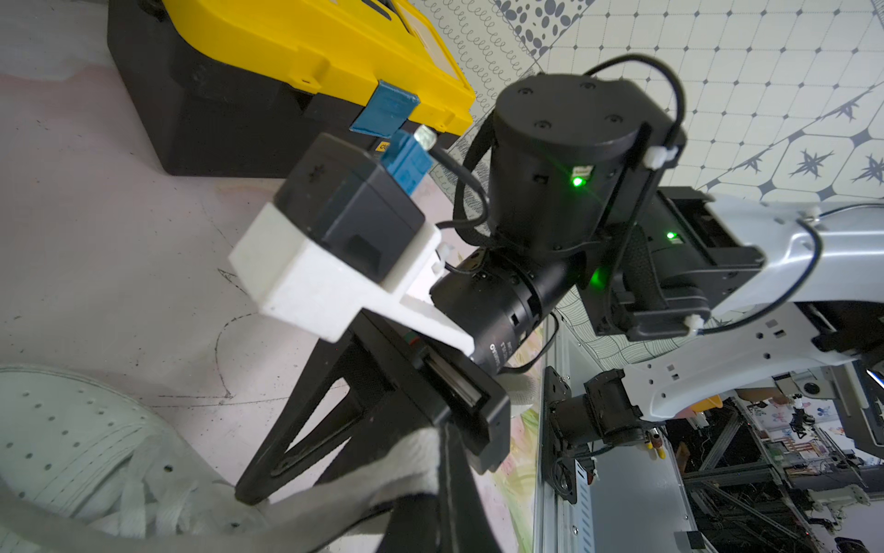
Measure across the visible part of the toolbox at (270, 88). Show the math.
Physical size ≈ 35.5 cm
Edge pixels: (127, 88), (471, 88)
Size in pixels = 471 - 127 = 344 px
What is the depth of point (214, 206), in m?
0.288
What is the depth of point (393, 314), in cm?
9.8
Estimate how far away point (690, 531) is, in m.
0.675
